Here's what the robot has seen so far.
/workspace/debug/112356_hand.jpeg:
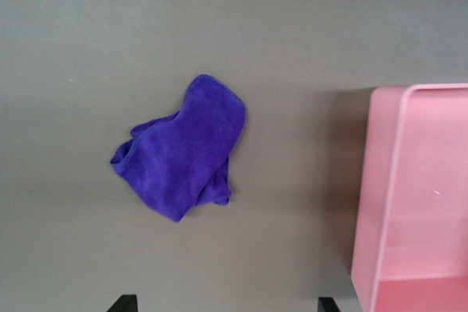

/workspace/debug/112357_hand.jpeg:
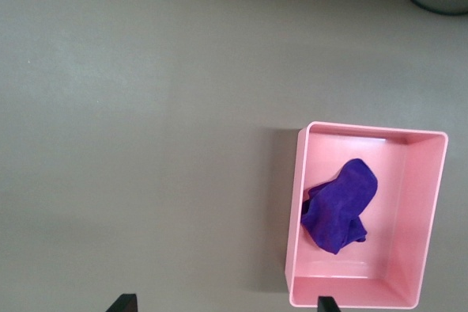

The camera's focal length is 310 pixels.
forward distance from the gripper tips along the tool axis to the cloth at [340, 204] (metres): 0.410
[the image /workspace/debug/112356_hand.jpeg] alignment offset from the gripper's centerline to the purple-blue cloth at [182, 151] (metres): left by 0.071 / up by 0.083
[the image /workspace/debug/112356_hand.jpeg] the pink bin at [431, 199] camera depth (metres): 0.444
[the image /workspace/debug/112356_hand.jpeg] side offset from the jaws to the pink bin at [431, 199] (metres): right by 0.277
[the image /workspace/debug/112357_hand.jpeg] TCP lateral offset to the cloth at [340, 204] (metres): right by 0.182
